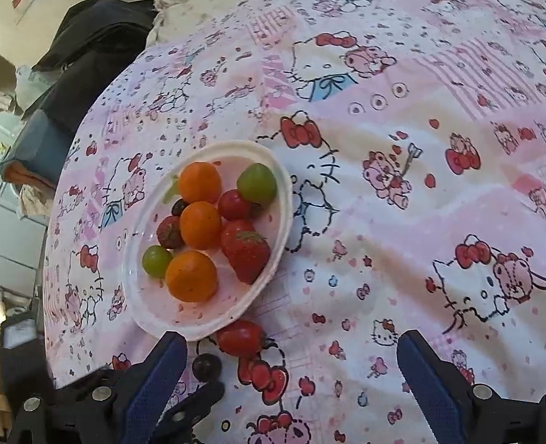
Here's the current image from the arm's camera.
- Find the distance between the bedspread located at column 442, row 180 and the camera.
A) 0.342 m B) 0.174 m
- B) 0.174 m
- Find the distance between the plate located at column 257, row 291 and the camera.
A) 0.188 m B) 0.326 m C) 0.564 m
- A) 0.188 m
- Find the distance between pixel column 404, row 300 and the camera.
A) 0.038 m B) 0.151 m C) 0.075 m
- B) 0.151 m
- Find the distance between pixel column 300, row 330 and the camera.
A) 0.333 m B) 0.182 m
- B) 0.182 m
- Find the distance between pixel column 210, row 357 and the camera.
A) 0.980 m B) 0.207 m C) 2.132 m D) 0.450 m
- B) 0.207 m
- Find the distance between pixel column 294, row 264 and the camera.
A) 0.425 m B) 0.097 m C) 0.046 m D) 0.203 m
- D) 0.203 m
